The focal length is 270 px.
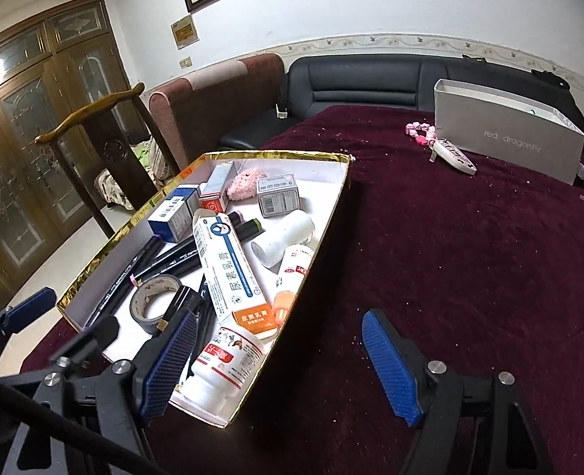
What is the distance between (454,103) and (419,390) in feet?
1.39

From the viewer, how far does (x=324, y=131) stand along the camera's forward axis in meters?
0.50

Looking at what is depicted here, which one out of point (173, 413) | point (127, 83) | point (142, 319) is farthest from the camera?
point (127, 83)

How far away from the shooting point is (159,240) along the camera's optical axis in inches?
11.24

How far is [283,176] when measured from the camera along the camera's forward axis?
0.30m

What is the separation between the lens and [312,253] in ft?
0.73

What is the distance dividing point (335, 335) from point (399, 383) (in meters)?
0.12

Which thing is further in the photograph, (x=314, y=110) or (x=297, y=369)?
(x=314, y=110)

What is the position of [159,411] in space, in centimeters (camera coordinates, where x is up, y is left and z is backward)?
(-5.5, 4.2, -6.3)

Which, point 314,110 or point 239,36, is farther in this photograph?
point 239,36

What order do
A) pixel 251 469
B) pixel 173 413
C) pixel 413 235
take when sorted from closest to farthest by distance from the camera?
pixel 251 469 → pixel 173 413 → pixel 413 235

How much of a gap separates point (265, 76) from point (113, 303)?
1.65 m

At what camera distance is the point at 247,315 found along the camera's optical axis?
0.19m

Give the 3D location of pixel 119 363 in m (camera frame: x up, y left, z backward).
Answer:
(-0.041, 0.056, -0.067)

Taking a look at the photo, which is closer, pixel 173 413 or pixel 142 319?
pixel 173 413

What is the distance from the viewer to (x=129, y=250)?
27.5 centimetres

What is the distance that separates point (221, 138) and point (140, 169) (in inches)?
23.60

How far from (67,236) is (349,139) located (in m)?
3.03

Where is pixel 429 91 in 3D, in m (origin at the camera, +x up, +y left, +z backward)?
(0.728, -0.696, -1.047)

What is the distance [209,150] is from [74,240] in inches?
77.95

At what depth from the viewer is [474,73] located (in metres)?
0.91

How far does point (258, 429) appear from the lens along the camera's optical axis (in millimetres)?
139

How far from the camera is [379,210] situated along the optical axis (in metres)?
0.29
